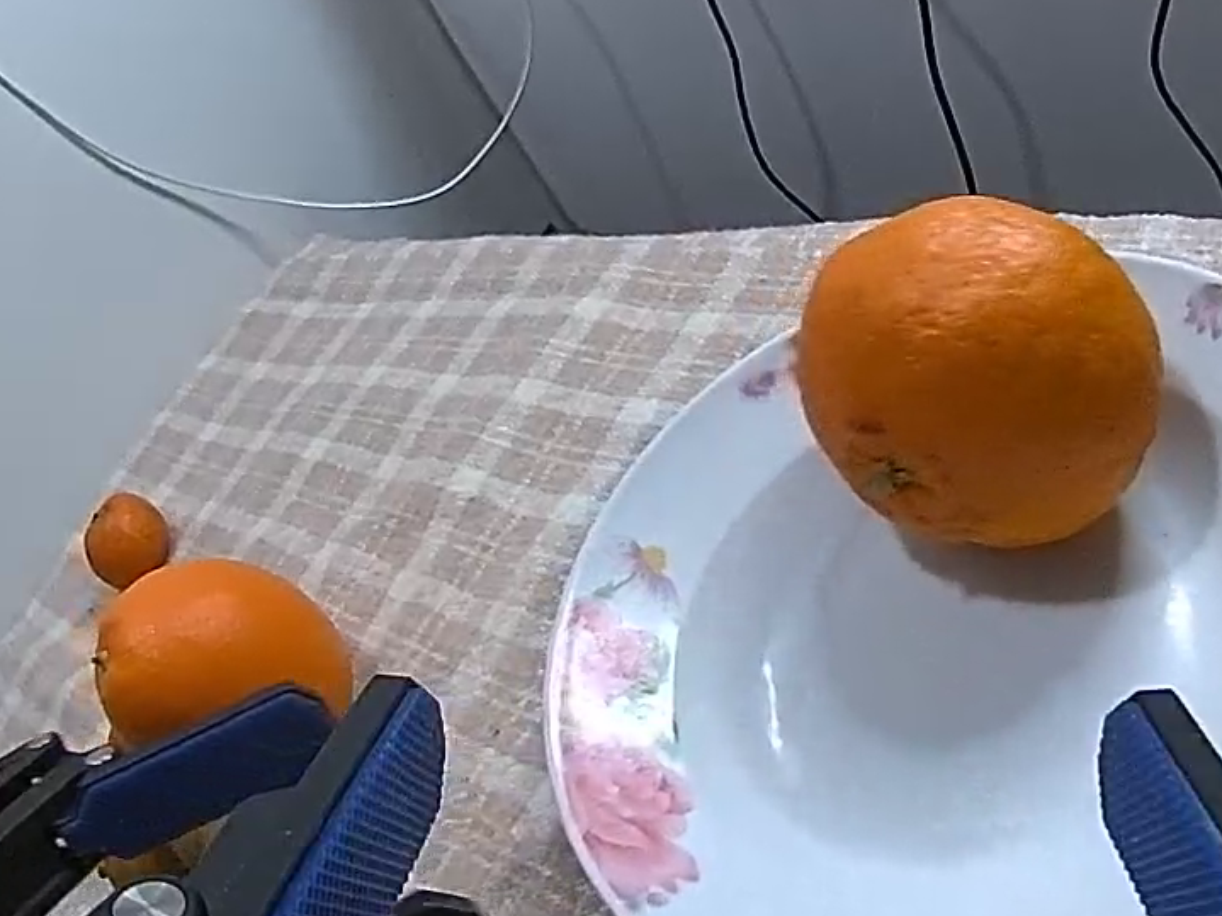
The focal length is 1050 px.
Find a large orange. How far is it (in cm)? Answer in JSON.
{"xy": [979, 373], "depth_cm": 17.9}
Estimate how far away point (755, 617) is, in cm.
23.3
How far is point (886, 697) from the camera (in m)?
0.213
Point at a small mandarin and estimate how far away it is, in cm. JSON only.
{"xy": [130, 537], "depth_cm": 36.6}
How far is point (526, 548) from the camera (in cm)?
29.6
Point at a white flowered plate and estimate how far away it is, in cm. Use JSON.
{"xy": [928, 712], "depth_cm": 20.7}
